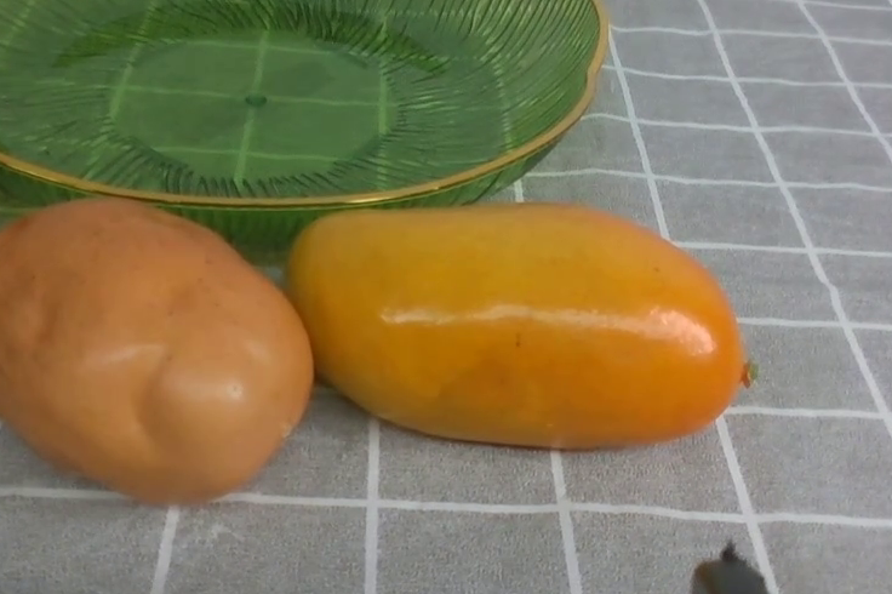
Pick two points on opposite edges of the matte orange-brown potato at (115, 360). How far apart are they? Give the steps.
Physical size ~ 6.5 cm
Endpoints: (37, 453), (220, 238)
Size in pixels = sqrt((220 - 37)**2 + (453 - 238)**2) = 282 px
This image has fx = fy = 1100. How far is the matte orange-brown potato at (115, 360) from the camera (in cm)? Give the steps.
Depth = focal length * physical size / size in pixels = 1100 * 6.5 / 282 = 25.4 cm
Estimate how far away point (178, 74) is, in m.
0.418
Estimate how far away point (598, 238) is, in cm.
27.9
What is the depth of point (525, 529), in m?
0.274
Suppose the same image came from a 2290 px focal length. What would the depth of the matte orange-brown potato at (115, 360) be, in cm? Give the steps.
Depth = focal length * physical size / size in pixels = 2290 * 6.5 / 282 = 52.8 cm
